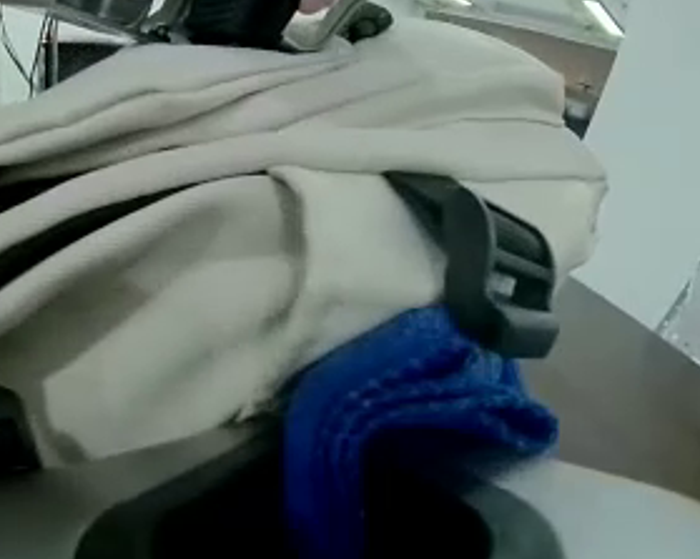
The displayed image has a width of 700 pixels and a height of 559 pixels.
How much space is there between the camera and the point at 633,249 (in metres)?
0.45

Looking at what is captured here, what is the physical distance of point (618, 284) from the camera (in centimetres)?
47.6

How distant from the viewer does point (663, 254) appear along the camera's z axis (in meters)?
0.42

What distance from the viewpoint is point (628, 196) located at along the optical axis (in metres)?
0.44

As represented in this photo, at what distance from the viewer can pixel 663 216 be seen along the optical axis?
411 millimetres

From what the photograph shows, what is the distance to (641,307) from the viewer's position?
45.7 centimetres

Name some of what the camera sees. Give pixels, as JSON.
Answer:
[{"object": "backpack", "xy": [171, 241]}, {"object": "black buckle", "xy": [508, 261]}, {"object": "blue cloth", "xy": [380, 439]}]

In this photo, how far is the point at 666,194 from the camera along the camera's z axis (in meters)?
0.40
